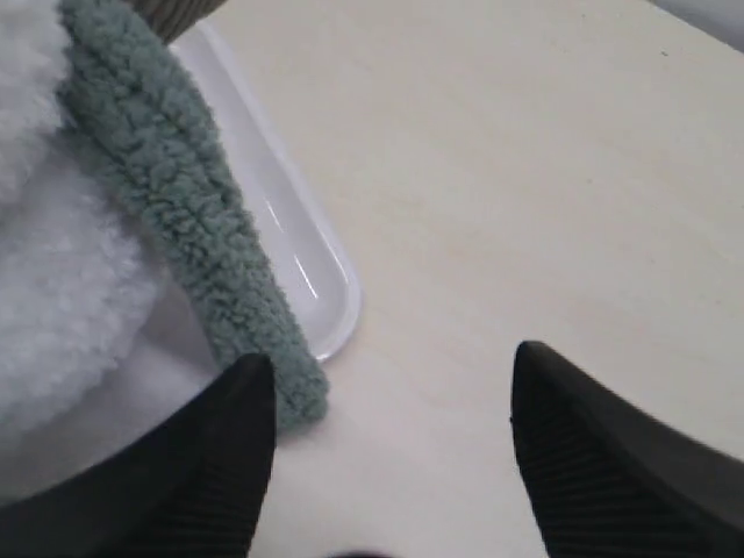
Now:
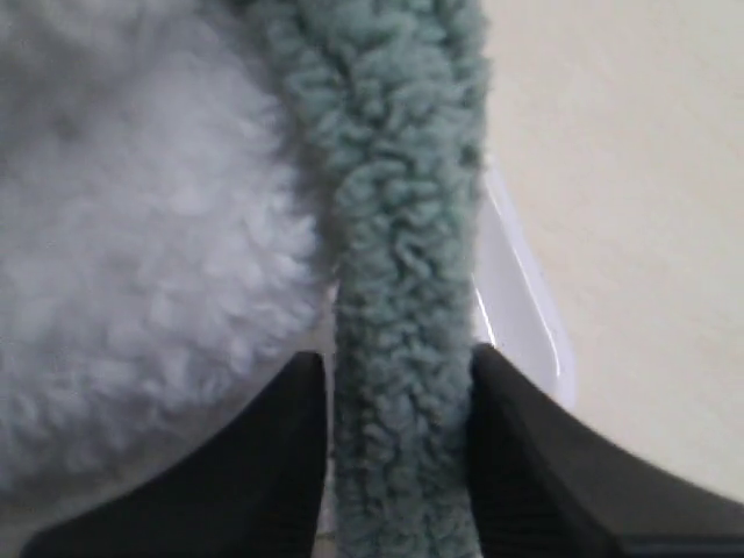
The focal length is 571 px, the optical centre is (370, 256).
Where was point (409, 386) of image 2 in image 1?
[218, 301]
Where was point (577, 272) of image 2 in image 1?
[362, 212]
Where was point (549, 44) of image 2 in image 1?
[323, 44]
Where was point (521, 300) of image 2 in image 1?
[322, 239]
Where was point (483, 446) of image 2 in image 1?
on the gripper
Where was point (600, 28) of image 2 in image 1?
[361, 23]
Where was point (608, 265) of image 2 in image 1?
[383, 202]
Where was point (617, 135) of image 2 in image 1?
[382, 106]
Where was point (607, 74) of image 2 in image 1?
[370, 60]
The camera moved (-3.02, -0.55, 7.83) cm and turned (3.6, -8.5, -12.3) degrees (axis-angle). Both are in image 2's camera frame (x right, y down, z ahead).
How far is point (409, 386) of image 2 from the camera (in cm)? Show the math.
Match in image 1: (218, 301)
Lens distortion: small
Without the rotation = (218, 301) rotated by (-3.6, 8.5, 12.3) degrees = (295, 311)
Shift in x = 295 - 409 = -114 px
Pixels from centre = 295 - 370 = -75 px
Depth = (focal length * move right - pixels from centre * move ahead) / shift = (571 * (-3.02) - (-75) * 7.83) / (-114) = (-1724.42 - (-587.25)) / (-114) = -1137.17 / (-114) = 10.0 cm
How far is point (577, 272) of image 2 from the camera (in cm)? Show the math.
Match in image 1: (362, 212)
Lens distortion: small
Without the rotation = (362, 212) rotated by (-3.6, 8.5, 12.3) degrees = (452, 256)
Shift in x = 452 - 577 = -125 px
Pixels from centre = 452 - 370 = 82 px
Depth = (focal length * move right - pixels from centre * move ahead) / shift = (571 * (-3.02) - 82 * 7.83) / (-125) = (-1724.42 - 642.06) / (-125) = -2366.48 / (-125) = 18.9 cm
